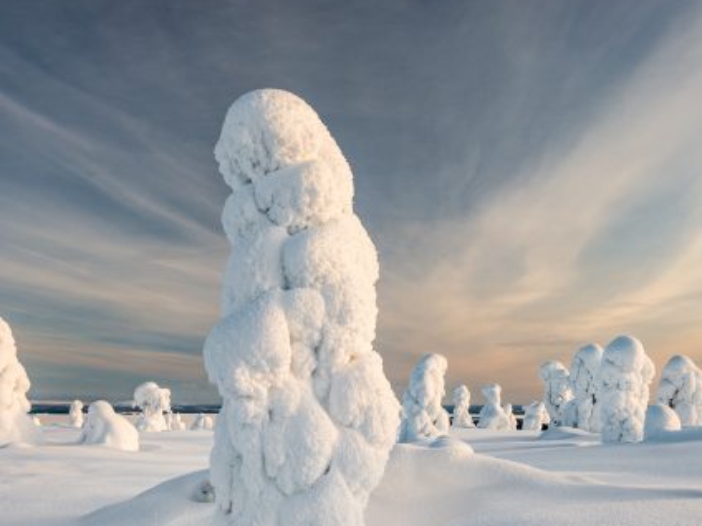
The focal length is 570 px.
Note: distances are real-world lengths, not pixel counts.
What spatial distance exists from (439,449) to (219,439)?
3.71 meters

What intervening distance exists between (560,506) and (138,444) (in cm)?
2066

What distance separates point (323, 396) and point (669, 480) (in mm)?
9810

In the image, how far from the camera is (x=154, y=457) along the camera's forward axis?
65.8 feet

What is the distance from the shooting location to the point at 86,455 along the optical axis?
17981 mm

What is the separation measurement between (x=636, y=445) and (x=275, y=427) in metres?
17.0

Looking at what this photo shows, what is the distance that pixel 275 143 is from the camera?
22.8 feet

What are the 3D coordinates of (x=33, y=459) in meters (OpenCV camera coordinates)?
(-8.54, 5.37, 16.60)

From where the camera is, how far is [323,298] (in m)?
6.62

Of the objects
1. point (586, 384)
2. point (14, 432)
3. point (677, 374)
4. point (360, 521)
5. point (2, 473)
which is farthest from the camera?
point (586, 384)

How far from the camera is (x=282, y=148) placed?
6982 mm

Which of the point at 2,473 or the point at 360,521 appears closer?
the point at 360,521

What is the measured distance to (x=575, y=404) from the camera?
3333 centimetres

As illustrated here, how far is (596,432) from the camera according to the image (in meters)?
30.2

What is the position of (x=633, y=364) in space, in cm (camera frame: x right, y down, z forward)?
(1238, 445, 2360)

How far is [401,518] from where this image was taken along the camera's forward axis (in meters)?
7.41

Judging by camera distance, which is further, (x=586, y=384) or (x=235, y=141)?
(x=586, y=384)

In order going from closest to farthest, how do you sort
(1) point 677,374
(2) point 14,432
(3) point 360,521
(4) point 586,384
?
(3) point 360,521, (2) point 14,432, (1) point 677,374, (4) point 586,384

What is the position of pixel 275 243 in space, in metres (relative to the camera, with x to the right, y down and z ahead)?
(-0.84, -0.21, 6.80)

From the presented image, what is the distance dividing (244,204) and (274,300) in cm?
130

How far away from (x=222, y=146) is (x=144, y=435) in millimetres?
28075

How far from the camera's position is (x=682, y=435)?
18195mm

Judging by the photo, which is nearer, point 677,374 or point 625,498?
point 625,498
